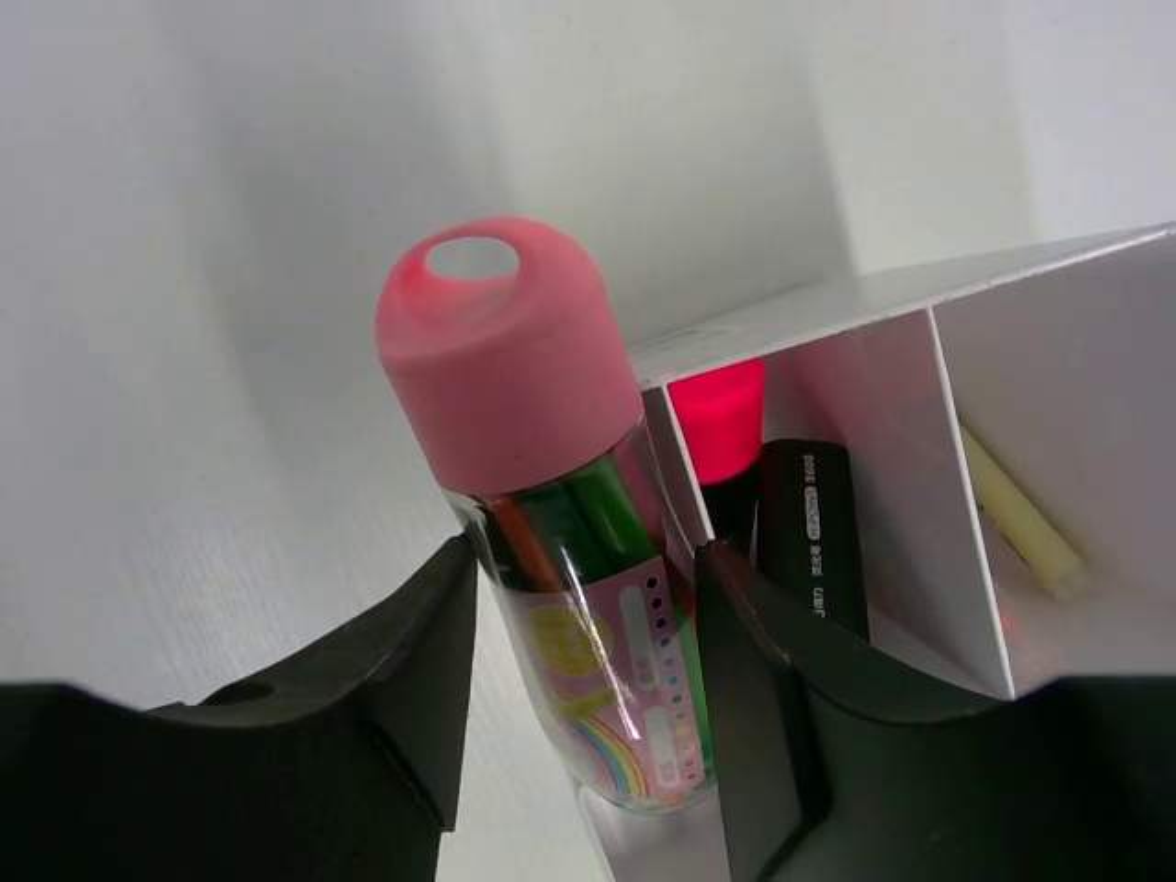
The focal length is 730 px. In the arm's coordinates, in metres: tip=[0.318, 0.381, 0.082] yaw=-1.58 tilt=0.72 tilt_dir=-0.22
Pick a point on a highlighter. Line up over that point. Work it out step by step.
Highlighter: at (717, 403)
Where the gripper would land: (587, 554)
Offset right in the picture ≈ 0.035 m
Offset up in the picture ≈ 0.028 m
Picture right, in the arm's axes = (cos(yaw), sin(yaw)) = (cos(-1.58), sin(-1.58)) = (-0.009, -1.000)
Picture up, in the arm's axes = (-sin(yaw), cos(yaw)) = (1.000, -0.009)
Move = offset right · picture right + offset up · picture up = 0.035 · (-0.009, -1.000) + 0.028 · (1.000, -0.009) = (0.028, -0.035) m
Target = tip + move = (0.318, 0.381) + (0.028, -0.035) = (0.346, 0.346) m
Length of the move = √(0.028² + (-0.035)²) = 0.045 m
Lined up before moving (within 0.02 m)? 0.045 ≥ 0.02, so no
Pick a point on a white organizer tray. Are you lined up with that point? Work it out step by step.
White organizer tray: at (1042, 344)
Where the gripper would land: (587, 554)
Offset right in the picture ≈ 0.113 m
Offset up in the picture ≈ 0.042 m
Picture right, in the arm's axes = (cos(yaw), sin(yaw)) = (cos(-1.58), sin(-1.58)) = (-0.009, -1.000)
Picture up, in the arm's axes = (-sin(yaw), cos(yaw)) = (1.000, -0.009)
Move = offset right · picture right + offset up · picture up = 0.113 · (-0.009, -1.000) + 0.042 · (1.000, -0.009) = (0.041, -0.113) m
Target = tip + move = (0.318, 0.381) + (0.041, -0.113) = (0.359, 0.268) m
Length of the move = √(0.041² + (-0.113)²) = 0.120 m
Lined up (within 0.02 m)? 0.120 ≥ 0.02, so no
